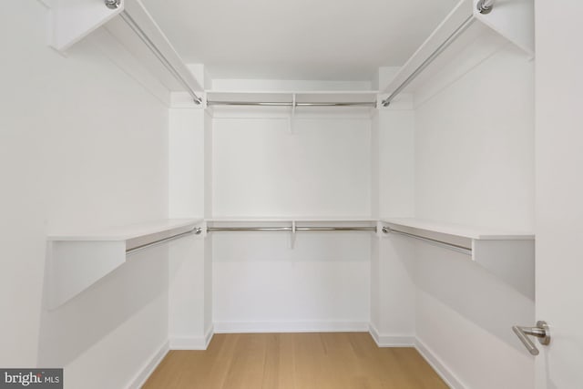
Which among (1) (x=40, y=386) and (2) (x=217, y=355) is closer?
(1) (x=40, y=386)

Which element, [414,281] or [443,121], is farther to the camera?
[414,281]

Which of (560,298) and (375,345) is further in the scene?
(375,345)

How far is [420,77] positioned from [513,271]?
154 cm

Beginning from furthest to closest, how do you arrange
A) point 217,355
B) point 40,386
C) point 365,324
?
point 365,324, point 217,355, point 40,386

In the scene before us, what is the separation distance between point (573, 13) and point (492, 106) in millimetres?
948

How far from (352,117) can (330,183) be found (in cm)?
68

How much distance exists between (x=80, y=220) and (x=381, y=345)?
2.43 m

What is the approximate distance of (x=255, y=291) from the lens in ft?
9.54

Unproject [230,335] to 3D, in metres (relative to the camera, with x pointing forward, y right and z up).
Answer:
(2.80, -0.57, -1.31)

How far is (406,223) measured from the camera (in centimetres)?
202

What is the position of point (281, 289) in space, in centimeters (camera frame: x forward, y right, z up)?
(292, -9, -91)

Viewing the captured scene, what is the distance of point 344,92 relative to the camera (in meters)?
2.51

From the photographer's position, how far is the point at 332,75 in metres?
2.82

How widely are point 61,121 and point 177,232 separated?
3.35 ft

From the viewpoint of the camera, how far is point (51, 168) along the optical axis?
126 cm

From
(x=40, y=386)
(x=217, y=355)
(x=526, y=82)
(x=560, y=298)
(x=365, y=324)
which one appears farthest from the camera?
(x=365, y=324)

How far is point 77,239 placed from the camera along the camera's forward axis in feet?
4.12

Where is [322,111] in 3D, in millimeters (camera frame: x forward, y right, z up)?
(2924, 295, 800)

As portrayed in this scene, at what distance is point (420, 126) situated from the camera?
101 inches

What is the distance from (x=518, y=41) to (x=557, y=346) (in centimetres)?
119

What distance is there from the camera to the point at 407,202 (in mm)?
2684

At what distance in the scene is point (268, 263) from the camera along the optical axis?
2.93 metres
